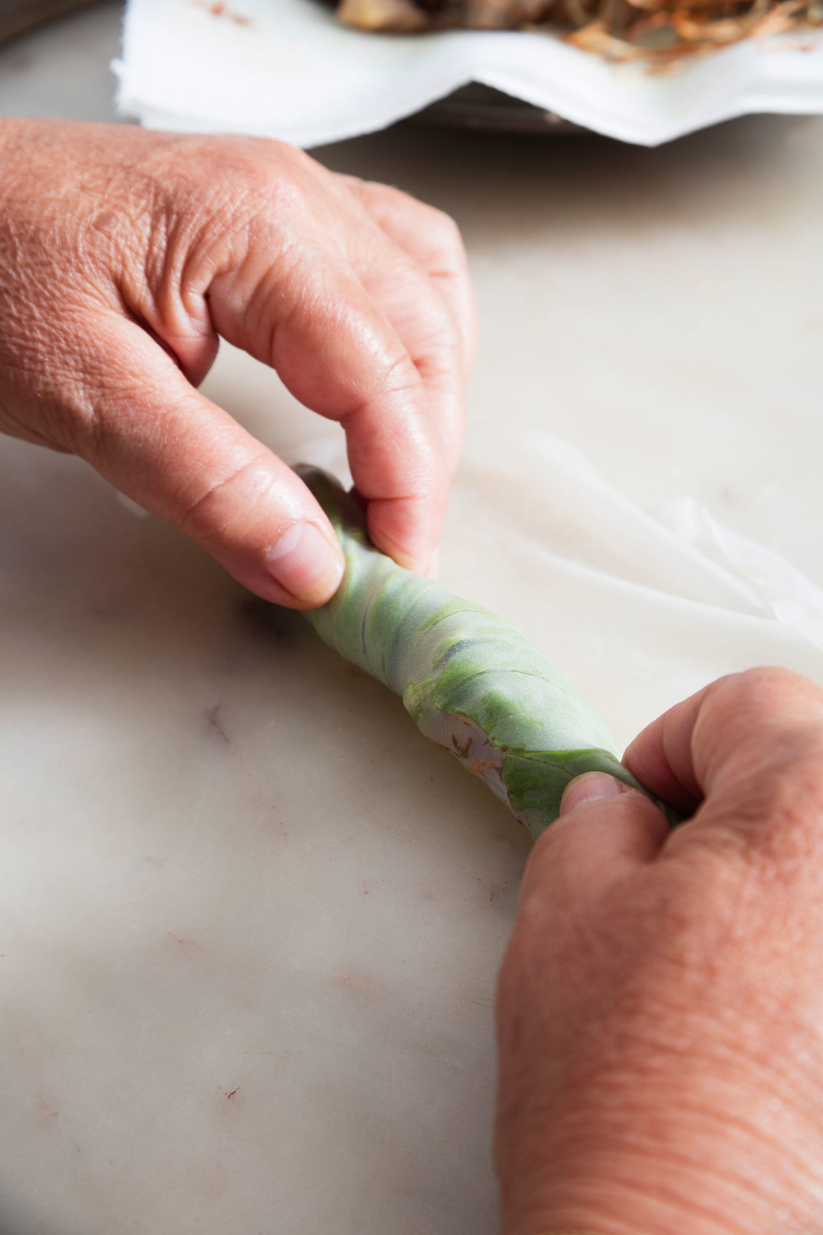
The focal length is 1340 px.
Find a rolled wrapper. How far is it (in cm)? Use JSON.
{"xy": [460, 676], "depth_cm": 28.6}
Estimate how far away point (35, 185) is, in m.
0.312
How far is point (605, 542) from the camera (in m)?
0.354
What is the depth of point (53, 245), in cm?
30.5
